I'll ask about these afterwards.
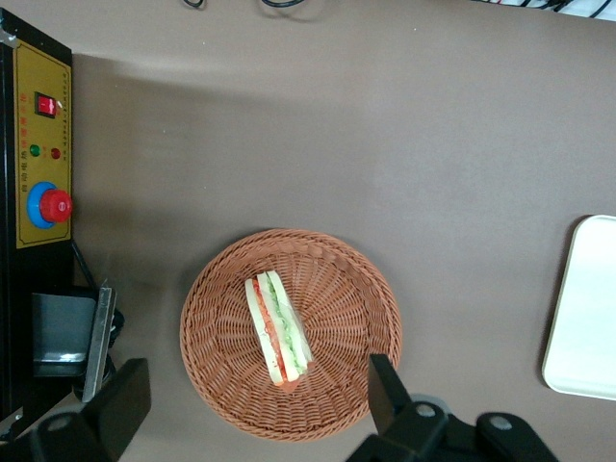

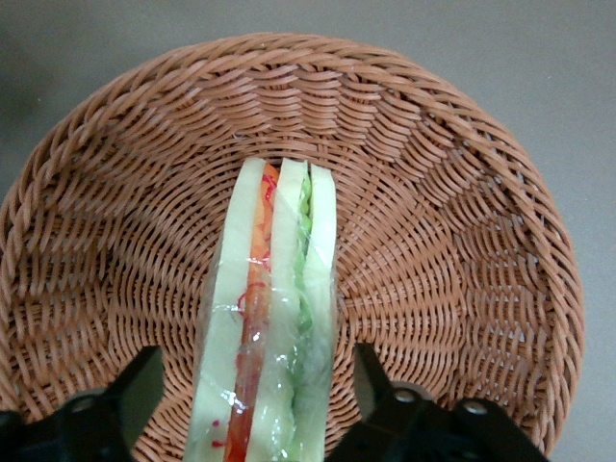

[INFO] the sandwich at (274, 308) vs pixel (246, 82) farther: pixel (246, 82)
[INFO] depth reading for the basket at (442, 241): 21.4cm
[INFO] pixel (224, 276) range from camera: 14.5cm
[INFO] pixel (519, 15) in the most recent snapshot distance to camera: 21.4cm
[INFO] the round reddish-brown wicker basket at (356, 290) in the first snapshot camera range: 52.6cm
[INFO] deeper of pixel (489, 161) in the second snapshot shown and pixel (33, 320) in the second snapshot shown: pixel (33, 320) in the second snapshot shown
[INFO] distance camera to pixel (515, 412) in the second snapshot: 19.4cm
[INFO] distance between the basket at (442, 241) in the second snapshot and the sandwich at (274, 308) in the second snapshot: 11.8cm
